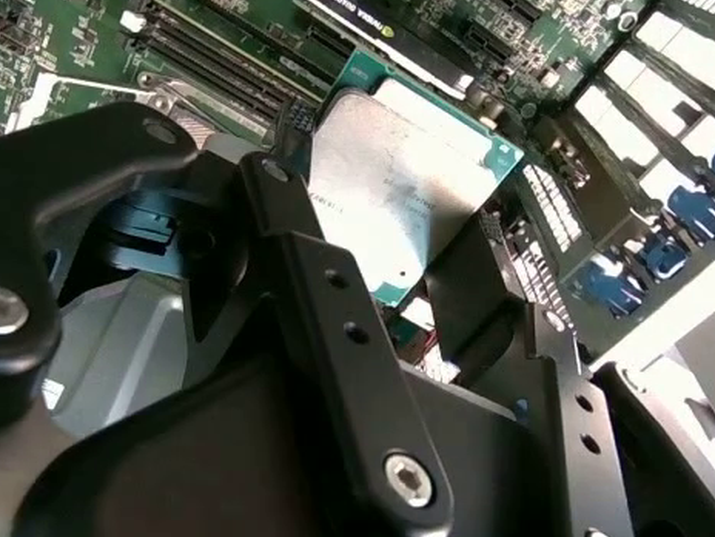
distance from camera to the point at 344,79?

0.135 m.

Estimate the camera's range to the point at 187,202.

0.105 m.

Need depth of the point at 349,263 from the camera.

0.096 m.

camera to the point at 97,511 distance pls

0.054 m.

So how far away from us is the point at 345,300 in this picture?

0.088 m.

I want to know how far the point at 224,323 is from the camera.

0.102 m.

